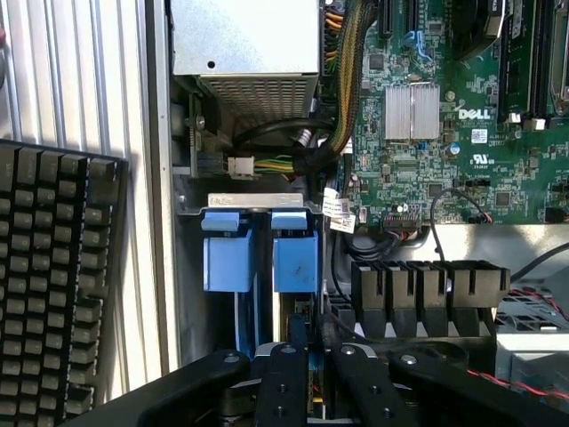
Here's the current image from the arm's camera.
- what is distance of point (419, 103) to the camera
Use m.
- That's 0.284 metres.
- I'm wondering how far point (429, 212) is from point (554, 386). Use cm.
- About 15.1 centimetres.
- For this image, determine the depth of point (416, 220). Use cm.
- I'd say 30.1 centimetres.
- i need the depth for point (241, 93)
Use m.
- Around 0.175 metres.
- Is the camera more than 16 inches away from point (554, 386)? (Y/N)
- N
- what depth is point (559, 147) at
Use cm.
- Estimated at 29.3 centimetres.
